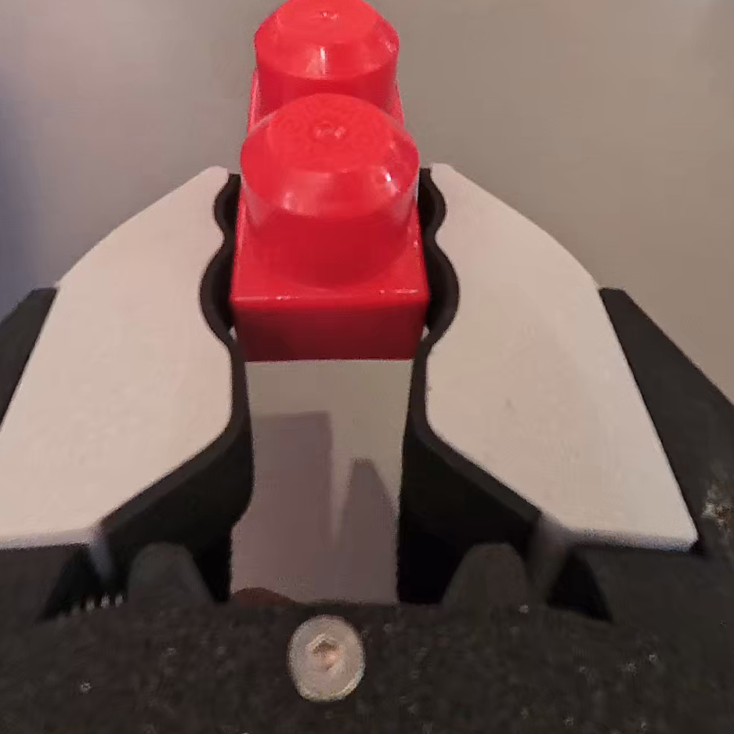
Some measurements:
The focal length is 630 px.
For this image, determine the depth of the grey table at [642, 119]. around 263 millimetres
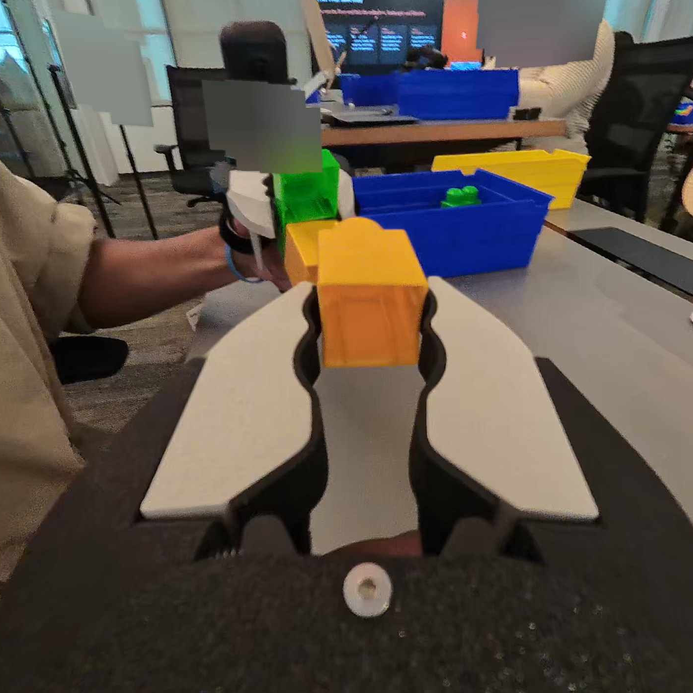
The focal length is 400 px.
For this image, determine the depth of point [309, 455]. around 73 millimetres
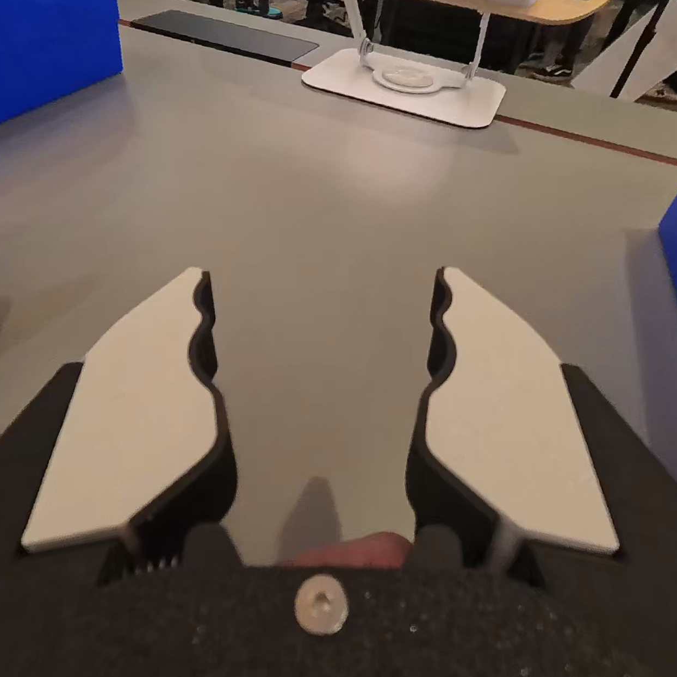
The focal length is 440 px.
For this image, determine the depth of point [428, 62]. around 586 millimetres
